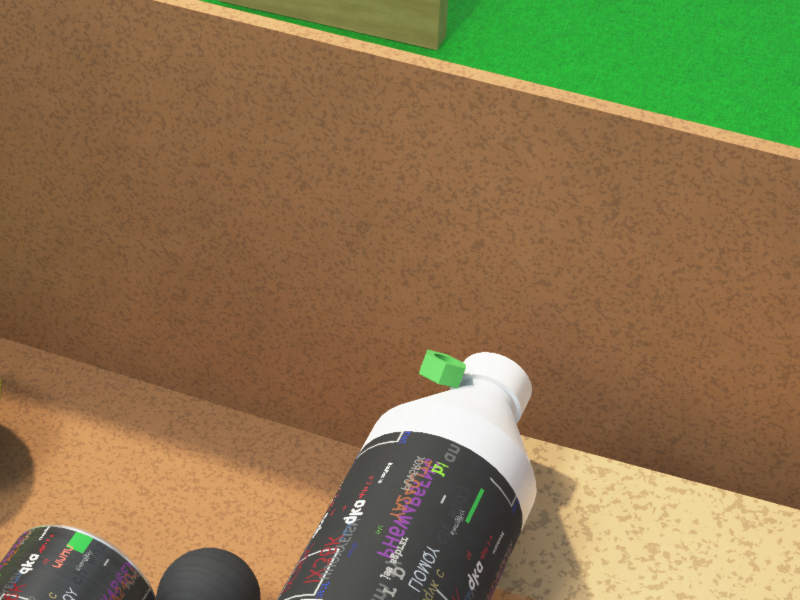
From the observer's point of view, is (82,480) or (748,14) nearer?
(82,480)

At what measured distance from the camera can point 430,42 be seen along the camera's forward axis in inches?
97.99

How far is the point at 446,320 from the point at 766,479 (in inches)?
5.90

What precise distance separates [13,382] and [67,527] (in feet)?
0.562

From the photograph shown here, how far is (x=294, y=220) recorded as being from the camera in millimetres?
767

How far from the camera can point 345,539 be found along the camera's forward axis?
2.031ft

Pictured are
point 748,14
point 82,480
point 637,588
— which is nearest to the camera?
point 637,588

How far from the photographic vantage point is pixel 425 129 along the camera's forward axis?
710mm

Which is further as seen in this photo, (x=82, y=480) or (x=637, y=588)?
(x=82, y=480)

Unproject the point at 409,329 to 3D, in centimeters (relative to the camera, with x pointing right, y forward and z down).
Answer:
(0.4, 78.1, 1.3)

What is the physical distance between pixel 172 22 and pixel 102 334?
0.628ft

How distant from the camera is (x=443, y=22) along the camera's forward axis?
2.488m

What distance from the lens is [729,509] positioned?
718 mm

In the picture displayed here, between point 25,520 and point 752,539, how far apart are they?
0.317 m

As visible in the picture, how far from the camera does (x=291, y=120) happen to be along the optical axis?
2.405ft

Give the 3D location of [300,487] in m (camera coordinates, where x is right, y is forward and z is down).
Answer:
(-0.045, 0.820, 0.085)

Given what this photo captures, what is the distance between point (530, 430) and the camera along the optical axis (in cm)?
79.1

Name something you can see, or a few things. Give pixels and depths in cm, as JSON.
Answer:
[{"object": "nut", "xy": [442, 369], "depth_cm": 68.9}]
